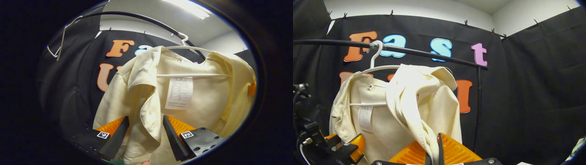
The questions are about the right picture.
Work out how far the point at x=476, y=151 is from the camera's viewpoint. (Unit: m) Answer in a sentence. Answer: It's about 0.417 metres away.
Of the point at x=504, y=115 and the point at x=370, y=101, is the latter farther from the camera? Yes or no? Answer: no
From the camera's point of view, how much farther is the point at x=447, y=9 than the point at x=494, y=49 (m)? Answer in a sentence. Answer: The point at x=447, y=9 sits 0.488 metres further back.
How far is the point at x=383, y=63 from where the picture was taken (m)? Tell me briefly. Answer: Maybe 0.870 metres.
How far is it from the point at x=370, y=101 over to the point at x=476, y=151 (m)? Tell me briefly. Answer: 0.484 metres or so.
